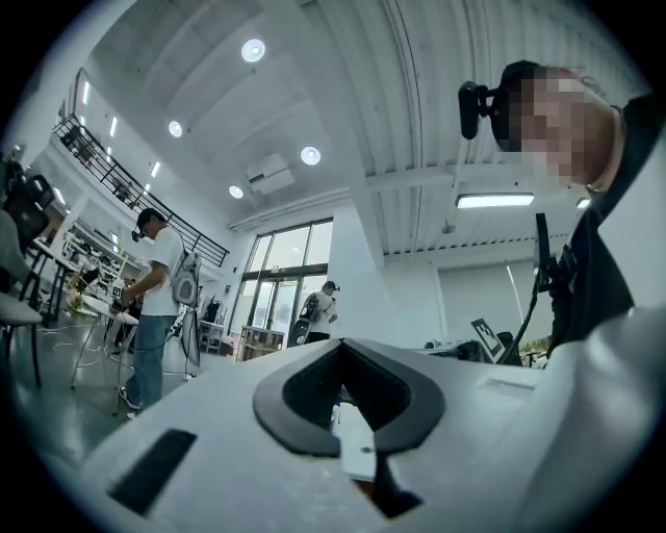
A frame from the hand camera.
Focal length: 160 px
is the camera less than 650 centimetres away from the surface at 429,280 yes
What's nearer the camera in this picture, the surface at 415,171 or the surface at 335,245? the surface at 415,171
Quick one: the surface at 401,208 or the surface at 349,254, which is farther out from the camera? the surface at 349,254
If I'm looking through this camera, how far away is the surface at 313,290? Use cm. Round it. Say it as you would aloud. three hundred ninety-eight centimetres
